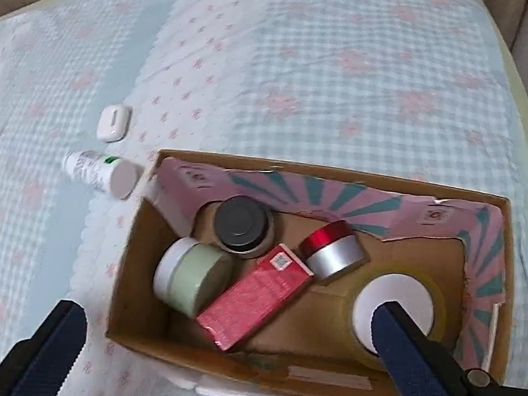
Suppose the fingers open to 3 cm. Is the black-lidded jar at [243, 220] narrow enough to slip between them?
(A) Yes (B) No
B
To get the tape roll onto the small white case at [113, 124], is the required image direction down or up?
(A) up (B) down
A
Please say which way the cardboard box at [143, 295] must be moved horizontally for it to be centred in this photo.
(A) right (B) left
A
To get the small white case at [113, 124] over to the black-lidded jar at [243, 220], would it have to go right or left in the image?
(A) left (B) right
B
Left or right: which way does the red carton at [256, 295] travel to reach the cardboard box at [143, 295] in this shot?
(A) right (B) left
B
Relative to where the small white case at [113, 124] is in the frame, is the black-lidded jar at [243, 220] up or down?
(A) up (B) down
B
To head to the green jar at [196, 273], should the white bottle move down or up in the image?
(A) down (B) up
A
Does the red-and-silver jar at [334, 251] appear to the left or to the right of the green jar at [196, 273] in the frame?
(A) left (B) right
B
